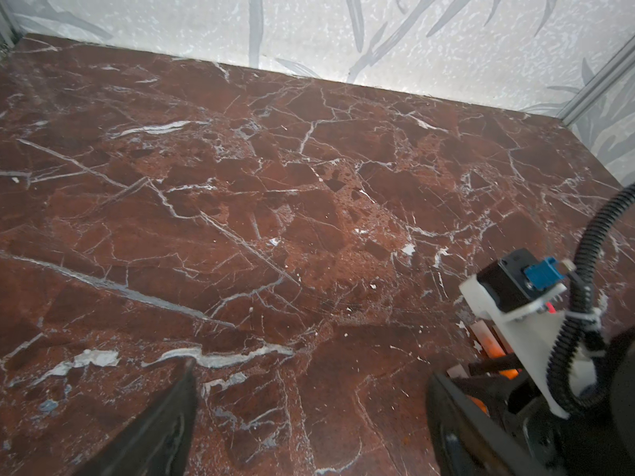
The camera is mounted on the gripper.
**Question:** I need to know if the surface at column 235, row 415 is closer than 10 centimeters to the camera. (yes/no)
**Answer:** No.

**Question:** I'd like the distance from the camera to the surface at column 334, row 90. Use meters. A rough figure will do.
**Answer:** It's roughly 0.52 meters from the lens.

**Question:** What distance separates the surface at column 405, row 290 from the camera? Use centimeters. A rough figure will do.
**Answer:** Roughly 32 centimeters from the viewpoint.

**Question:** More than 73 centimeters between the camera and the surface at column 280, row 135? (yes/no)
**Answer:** No.

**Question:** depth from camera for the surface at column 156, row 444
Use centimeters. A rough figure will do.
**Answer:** The camera is 7 centimeters from the surface at column 156, row 444.

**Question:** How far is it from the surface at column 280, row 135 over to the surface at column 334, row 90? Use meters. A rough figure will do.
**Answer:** I'd say 0.18 meters.

